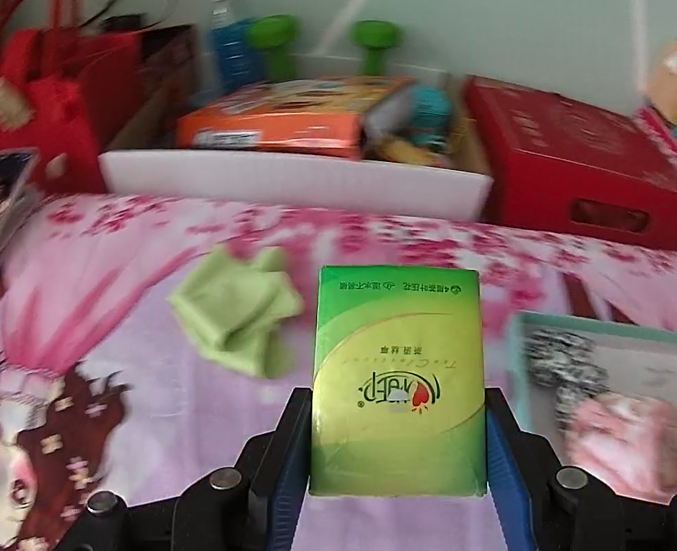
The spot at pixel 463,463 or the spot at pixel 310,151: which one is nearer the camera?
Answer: the spot at pixel 463,463
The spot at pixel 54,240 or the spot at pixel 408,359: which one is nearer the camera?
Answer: the spot at pixel 408,359
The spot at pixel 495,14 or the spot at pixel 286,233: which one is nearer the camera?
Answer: the spot at pixel 286,233
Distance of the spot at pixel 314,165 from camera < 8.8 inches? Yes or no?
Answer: no
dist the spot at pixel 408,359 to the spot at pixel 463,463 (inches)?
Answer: ~1.2 inches
